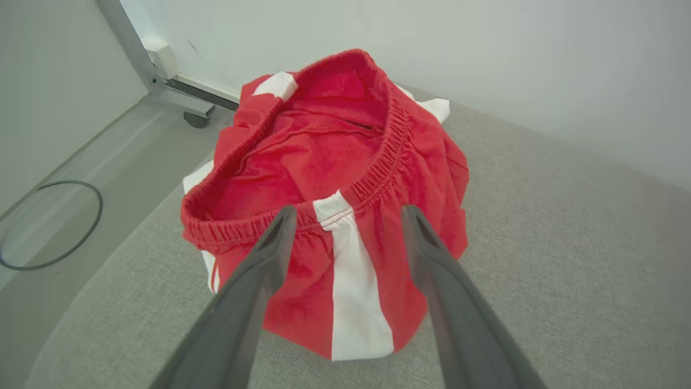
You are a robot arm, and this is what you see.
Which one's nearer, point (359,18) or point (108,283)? Point (108,283).
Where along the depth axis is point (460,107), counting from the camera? 353mm.
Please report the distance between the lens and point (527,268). 219mm.
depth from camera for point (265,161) 191mm.
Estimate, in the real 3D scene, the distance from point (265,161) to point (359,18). 411mm.
